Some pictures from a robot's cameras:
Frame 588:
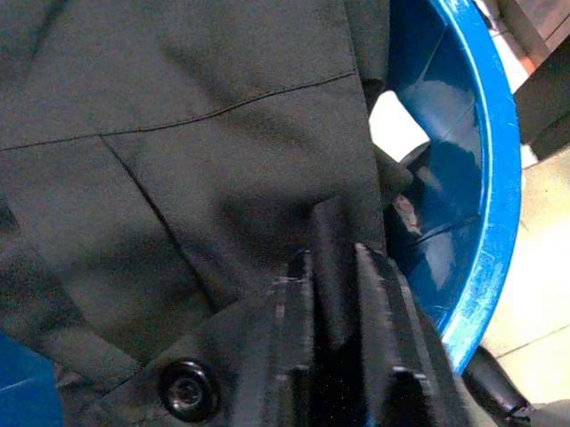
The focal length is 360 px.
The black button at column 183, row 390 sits 9.8 centimeters from the camera.
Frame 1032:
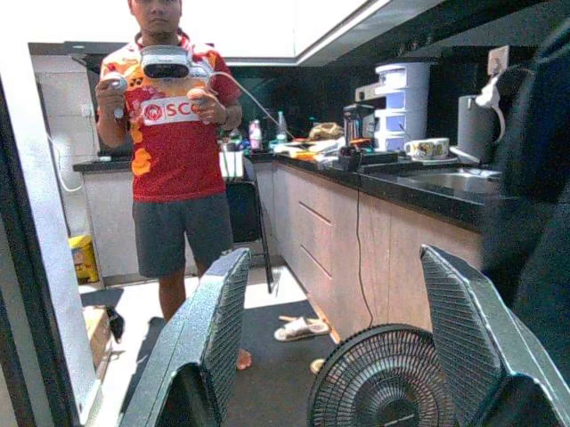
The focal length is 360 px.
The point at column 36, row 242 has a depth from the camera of 94.9 centimeters.
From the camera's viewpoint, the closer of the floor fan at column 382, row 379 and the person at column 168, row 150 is the floor fan.
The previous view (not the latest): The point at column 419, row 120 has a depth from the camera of 17.4 centimeters.
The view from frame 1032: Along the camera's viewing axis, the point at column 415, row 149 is 147.2 centimeters out.
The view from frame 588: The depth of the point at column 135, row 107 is 12.3 centimeters.
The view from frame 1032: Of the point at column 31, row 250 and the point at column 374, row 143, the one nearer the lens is the point at column 31, row 250.
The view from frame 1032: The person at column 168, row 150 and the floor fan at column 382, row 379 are 94.6 centimeters apart.
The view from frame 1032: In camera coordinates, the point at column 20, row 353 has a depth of 89.9 centimeters.
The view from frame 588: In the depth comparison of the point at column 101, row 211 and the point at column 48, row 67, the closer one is the point at column 101, row 211.
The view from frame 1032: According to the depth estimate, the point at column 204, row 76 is 121.1 centimeters from the camera.
